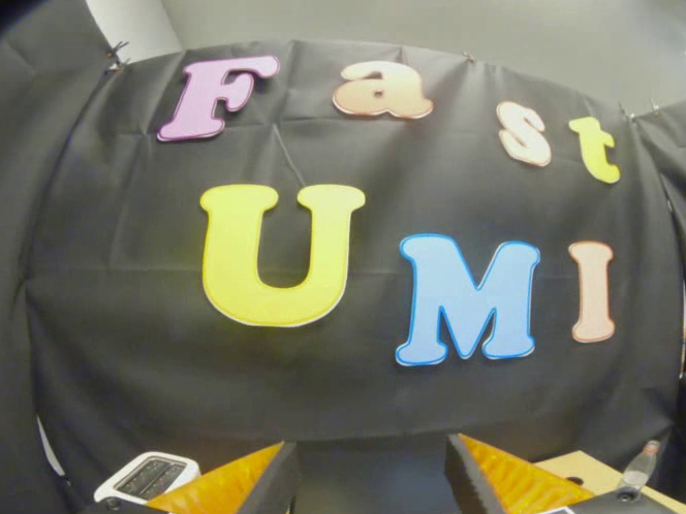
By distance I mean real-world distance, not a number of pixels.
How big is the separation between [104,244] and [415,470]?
846 mm

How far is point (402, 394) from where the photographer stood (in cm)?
64.2

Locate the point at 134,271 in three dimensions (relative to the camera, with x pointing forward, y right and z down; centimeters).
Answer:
(64.0, -47.0, 2.3)

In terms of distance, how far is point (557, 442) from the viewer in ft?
2.067

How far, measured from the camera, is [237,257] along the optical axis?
26.51 inches

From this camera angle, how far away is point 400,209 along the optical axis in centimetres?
72.7

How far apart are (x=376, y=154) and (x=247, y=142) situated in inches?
12.34

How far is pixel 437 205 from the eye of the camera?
734 millimetres

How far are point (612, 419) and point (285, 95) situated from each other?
144.3cm

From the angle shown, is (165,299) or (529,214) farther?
(529,214)

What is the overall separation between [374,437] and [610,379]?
732 millimetres

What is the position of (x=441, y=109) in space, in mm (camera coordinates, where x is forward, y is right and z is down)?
(796, 258, -465)

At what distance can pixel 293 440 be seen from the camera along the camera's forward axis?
0.598m

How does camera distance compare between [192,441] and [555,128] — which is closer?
[192,441]

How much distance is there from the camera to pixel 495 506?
6.5cm

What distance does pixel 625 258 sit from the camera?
2.510ft
